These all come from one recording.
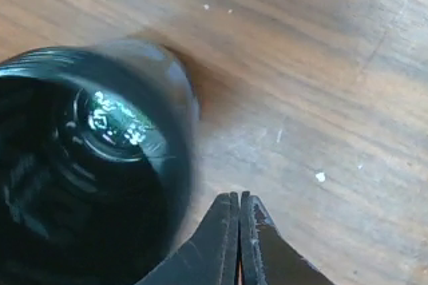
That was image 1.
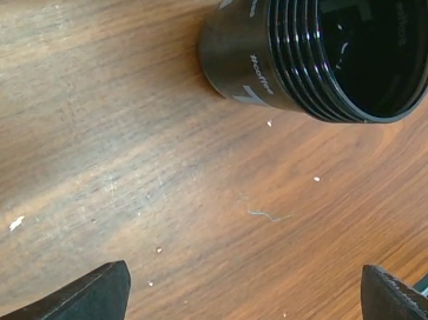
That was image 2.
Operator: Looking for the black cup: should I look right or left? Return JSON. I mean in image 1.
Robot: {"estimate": "left"}
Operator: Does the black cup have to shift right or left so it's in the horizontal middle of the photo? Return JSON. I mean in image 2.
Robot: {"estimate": "left"}
